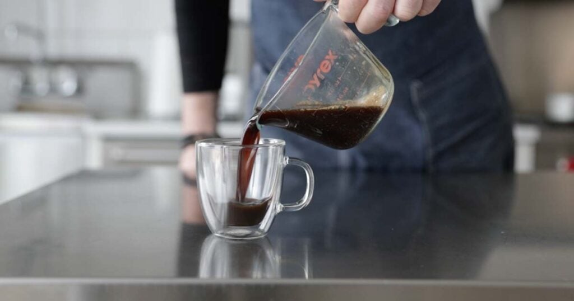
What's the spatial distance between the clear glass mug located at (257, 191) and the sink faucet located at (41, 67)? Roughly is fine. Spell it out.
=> Two hundred sixteen centimetres
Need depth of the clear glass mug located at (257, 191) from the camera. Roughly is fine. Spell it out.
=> Ninety-two centimetres
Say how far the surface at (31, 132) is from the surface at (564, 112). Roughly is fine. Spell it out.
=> One hundred thirty-three centimetres
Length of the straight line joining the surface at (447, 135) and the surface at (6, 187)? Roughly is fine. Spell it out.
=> One hundred fifty-two centimetres
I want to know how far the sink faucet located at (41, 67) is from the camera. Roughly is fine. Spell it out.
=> Two hundred ninety-six centimetres
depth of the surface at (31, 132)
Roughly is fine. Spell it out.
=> Two hundred fifty-nine centimetres
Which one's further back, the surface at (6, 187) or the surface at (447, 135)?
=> The surface at (6, 187)
